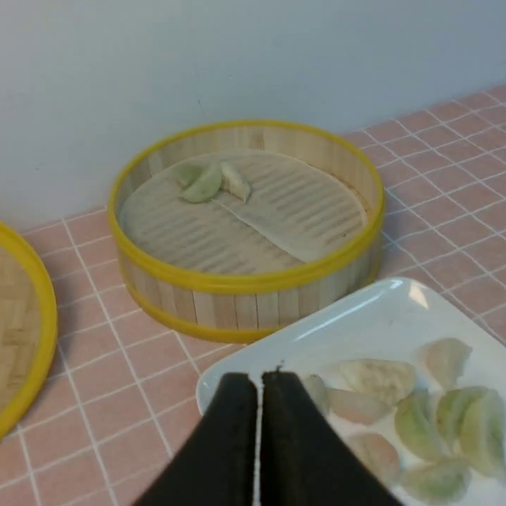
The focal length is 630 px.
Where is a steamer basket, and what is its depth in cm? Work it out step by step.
Pixel: (228, 303)
Opposite edges: (118, 259), (384, 197)
Apparent span = √((384 − 118)² + (259 − 197)²) = 273 px
Physical span ≈ 24.6 cm
Distance = focal length × physical span ÷ apparent span = 630 × 24.6 ÷ 273 = 56.8 cm
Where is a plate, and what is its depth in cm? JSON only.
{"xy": [393, 317], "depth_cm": 54.7}
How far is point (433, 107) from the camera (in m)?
0.85
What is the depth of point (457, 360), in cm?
50.5
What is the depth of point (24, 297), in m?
0.55
